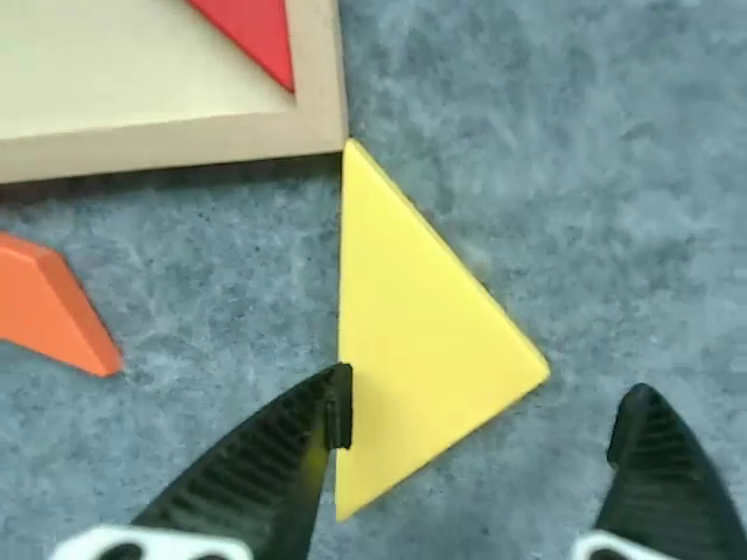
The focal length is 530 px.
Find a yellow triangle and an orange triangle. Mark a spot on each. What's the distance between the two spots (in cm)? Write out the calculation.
Yellow triangle: pixel (439, 358), depth ≈ 11.5 cm
Orange triangle: pixel (48, 315), depth ≈ 13.2 cm
Gap across the image ≈ 9.6 cm
Depth gap = 13.2 − 11.5 = 1.7 cm
Straight-line distance = √(gap across the image² + depth gap²) = √(9.6² + 1.7²) = 9.7 cm
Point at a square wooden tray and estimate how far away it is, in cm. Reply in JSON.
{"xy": [114, 84], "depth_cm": 12.2}
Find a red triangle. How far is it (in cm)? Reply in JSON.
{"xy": [255, 23], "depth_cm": 10.8}
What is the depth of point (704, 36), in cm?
10.6
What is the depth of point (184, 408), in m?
0.14
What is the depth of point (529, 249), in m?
0.12
